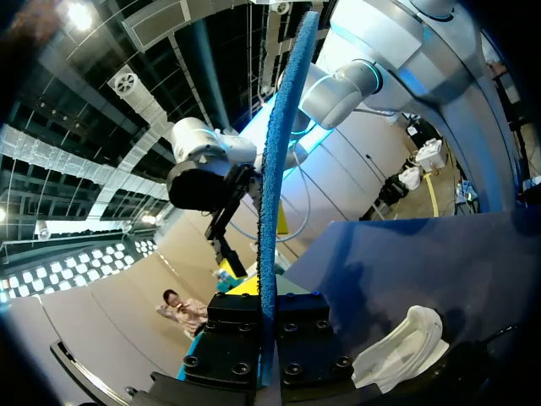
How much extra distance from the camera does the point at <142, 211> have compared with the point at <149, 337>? It's 4.57m deeper.
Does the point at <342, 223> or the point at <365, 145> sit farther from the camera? That would be the point at <365, 145>.
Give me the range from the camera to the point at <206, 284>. Approximately 2.34m.
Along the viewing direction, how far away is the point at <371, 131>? 2.15m, roughly.
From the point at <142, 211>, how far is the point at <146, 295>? I'd say 5.42m.
